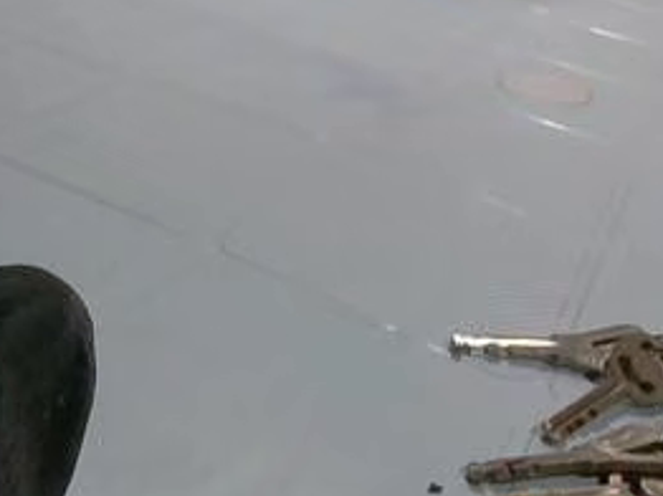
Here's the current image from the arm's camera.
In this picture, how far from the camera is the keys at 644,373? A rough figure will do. Maybe 11 in.
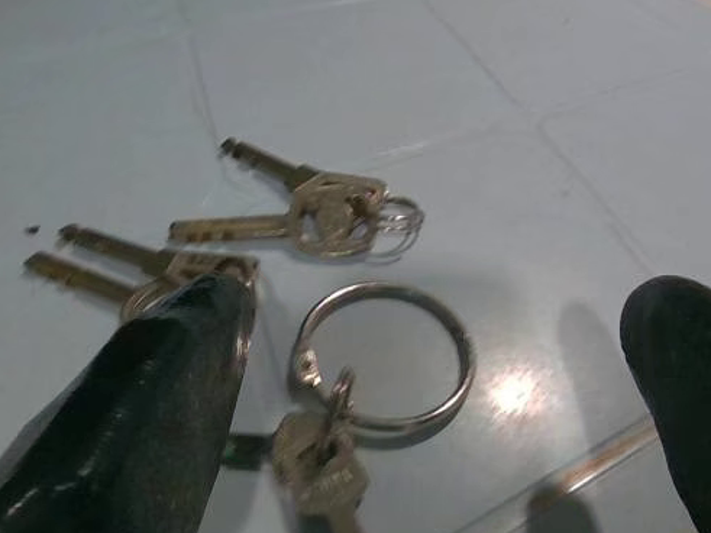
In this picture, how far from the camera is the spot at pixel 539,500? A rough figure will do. Maybe 4 in.
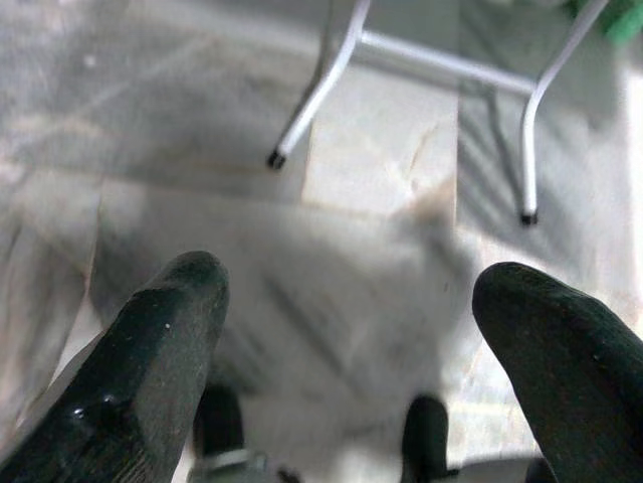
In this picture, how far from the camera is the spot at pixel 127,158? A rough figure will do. Maybe 26 in.
